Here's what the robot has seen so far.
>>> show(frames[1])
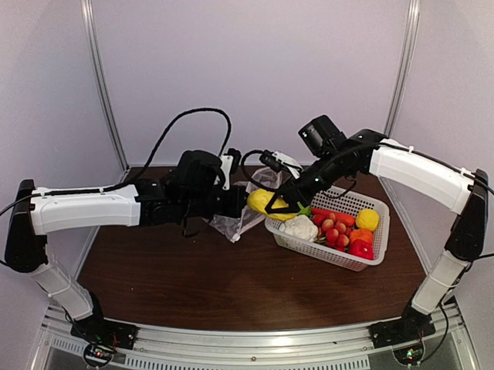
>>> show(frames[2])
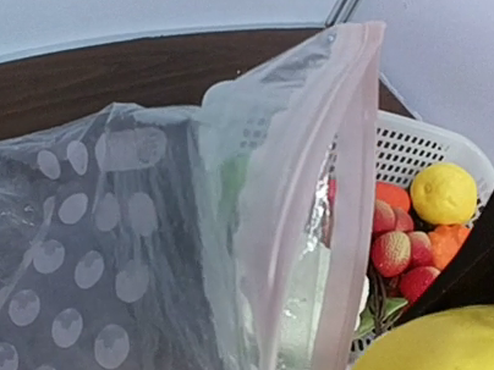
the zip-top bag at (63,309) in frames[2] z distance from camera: 10.9 inches.
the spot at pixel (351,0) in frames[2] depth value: 28.2 inches.
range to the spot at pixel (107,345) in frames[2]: 10.6 inches.
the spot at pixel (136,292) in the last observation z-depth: 11.5 inches.
